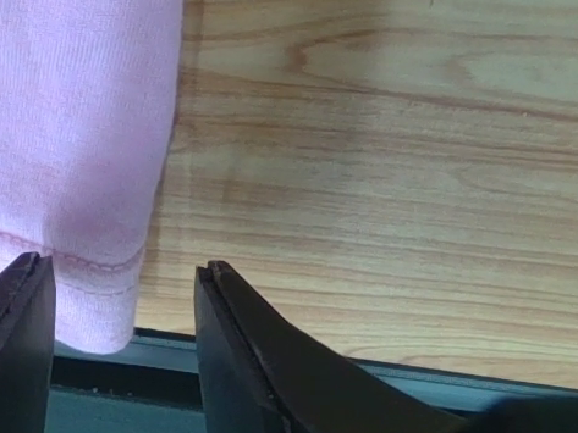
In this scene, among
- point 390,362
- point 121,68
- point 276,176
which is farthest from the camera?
point 390,362

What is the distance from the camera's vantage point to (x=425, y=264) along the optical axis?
0.525 ft

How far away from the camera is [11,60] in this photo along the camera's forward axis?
0.125 meters

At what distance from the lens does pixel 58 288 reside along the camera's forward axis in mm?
153

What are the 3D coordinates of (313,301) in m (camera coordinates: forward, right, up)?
(0.169, 0.004, -0.018)

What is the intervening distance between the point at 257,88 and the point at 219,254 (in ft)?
0.133

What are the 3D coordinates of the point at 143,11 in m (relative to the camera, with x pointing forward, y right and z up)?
(0.120, -0.023, 0.032)

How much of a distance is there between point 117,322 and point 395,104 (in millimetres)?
70

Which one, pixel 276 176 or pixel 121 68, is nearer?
pixel 121 68

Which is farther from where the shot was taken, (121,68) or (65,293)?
(65,293)

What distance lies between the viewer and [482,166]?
0.144m

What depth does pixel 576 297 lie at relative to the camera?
0.536ft

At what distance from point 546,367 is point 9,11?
129 mm

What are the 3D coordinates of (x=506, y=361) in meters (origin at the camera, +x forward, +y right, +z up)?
(0.177, 0.044, -0.030)

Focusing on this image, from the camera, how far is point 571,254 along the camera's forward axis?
0.156 metres

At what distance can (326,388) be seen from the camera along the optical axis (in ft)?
0.293

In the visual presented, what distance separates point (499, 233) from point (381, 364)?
4.3 cm

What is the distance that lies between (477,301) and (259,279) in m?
0.042

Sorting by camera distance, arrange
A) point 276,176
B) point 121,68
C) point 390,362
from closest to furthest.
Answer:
1. point 121,68
2. point 276,176
3. point 390,362

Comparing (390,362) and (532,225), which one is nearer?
(532,225)

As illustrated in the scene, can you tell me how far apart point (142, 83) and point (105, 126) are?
11mm

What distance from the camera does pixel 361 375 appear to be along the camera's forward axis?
0.096 m

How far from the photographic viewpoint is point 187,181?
14.9cm
